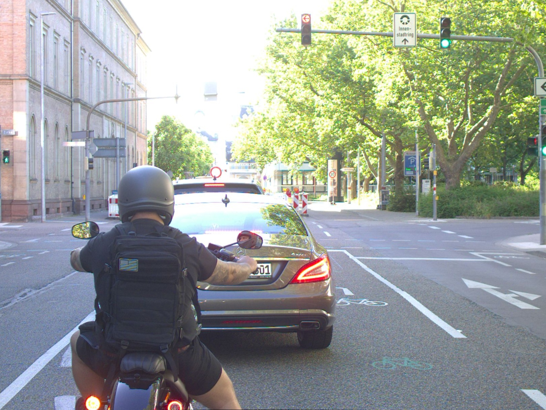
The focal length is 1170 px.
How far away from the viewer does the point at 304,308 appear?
9.65 m

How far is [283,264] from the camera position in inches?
389

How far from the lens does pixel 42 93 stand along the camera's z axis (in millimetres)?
49402

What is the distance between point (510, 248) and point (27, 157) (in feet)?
81.6

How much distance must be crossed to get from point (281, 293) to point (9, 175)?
40046mm

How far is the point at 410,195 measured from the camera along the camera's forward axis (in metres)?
71.4

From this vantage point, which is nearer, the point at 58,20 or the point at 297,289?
the point at 297,289

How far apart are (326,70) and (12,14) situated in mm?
30740

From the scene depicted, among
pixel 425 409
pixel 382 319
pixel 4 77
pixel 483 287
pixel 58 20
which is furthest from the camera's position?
pixel 58 20

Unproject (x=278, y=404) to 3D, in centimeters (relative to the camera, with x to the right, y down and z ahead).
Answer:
(4, 138, 815)

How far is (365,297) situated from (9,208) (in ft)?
112

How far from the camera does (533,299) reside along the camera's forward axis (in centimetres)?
1616

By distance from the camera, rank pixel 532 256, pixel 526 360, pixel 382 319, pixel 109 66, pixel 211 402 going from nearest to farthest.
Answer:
pixel 211 402 < pixel 526 360 < pixel 382 319 < pixel 532 256 < pixel 109 66

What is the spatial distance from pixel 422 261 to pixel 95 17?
42.9 metres

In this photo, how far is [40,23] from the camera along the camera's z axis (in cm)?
4906

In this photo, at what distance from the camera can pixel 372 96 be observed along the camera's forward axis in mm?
72037

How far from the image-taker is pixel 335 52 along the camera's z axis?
70.3 meters

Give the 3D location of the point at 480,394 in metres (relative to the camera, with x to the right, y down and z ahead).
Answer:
(1.53, 1.39, 8.68)

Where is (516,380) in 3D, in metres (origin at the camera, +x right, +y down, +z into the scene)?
(1.94, 1.38, 9.32)

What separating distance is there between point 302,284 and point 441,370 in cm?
141

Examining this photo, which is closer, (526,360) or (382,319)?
(526,360)

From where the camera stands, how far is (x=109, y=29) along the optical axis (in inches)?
2742

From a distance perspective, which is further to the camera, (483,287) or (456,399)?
(483,287)
